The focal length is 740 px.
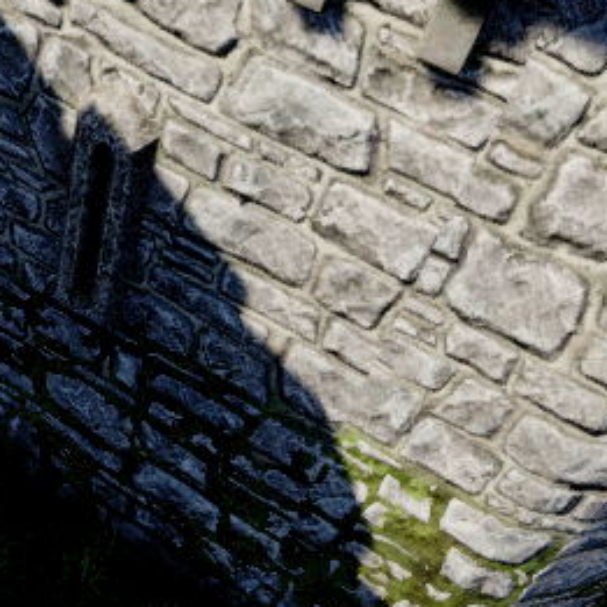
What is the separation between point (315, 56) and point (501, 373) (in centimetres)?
283

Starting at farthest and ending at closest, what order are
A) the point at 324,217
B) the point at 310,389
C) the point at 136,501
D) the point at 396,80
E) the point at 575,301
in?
the point at 136,501
the point at 310,389
the point at 324,217
the point at 575,301
the point at 396,80

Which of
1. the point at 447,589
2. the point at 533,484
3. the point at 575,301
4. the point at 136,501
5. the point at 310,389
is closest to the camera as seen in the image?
the point at 575,301

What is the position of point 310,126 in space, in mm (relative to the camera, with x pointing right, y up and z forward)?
(46, 1343, 5459)

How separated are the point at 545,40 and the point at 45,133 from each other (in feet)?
14.3

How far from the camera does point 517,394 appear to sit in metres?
6.01

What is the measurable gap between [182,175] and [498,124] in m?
2.67

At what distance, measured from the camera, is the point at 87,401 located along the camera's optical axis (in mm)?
8435

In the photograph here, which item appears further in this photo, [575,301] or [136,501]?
[136,501]

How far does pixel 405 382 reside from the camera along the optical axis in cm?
641

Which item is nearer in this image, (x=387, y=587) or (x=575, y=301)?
(x=575, y=301)

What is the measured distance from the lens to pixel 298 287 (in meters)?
6.33

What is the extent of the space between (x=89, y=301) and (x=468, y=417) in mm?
3742

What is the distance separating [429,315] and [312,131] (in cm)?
172

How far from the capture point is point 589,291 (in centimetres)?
529

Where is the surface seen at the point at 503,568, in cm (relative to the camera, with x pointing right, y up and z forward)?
(183, -239, 721)

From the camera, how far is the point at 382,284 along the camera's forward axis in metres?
5.97

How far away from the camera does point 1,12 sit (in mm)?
6046

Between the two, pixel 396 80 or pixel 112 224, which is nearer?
pixel 396 80

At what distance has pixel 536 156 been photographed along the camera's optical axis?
16.1 feet

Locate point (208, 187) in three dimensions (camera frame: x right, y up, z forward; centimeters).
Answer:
(-81, 100, 615)

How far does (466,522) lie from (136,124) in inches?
180

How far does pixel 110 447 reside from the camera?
8.71 m
